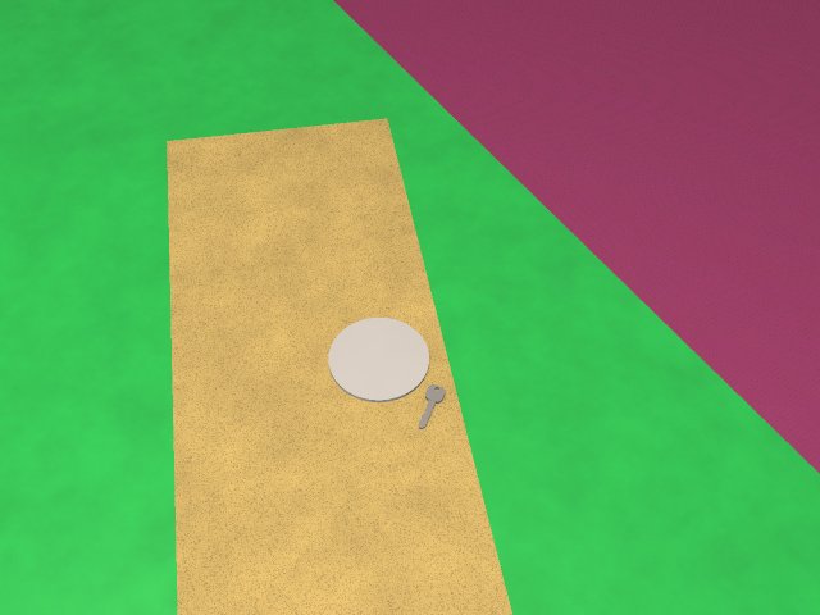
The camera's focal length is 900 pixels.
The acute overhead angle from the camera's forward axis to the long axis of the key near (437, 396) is 19°.
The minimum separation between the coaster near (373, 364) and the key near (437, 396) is 9 millimetres.
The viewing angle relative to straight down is 38°.
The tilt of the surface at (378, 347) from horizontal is 0°.
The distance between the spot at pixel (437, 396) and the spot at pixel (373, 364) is 74 millimetres.
